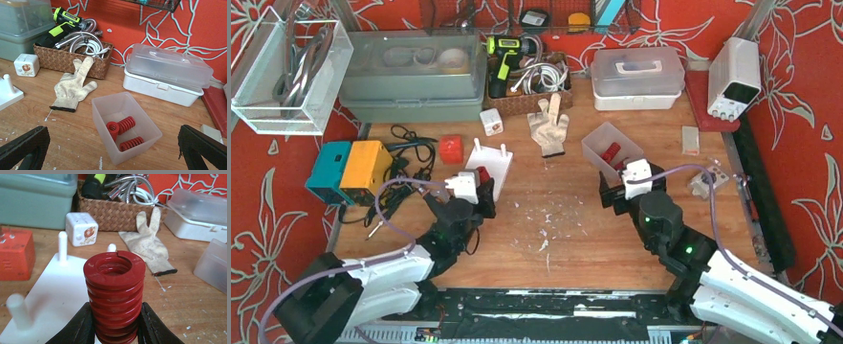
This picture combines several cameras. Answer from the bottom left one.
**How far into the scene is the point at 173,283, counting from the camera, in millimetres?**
305 millimetres

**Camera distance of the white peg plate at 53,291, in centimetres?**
20.4 centimetres

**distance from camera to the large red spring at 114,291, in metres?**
0.063 metres

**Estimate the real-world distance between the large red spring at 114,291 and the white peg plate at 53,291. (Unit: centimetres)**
17.1 centimetres

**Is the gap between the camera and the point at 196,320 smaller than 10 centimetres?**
no

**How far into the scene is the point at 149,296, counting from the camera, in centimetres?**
26.0 centimetres

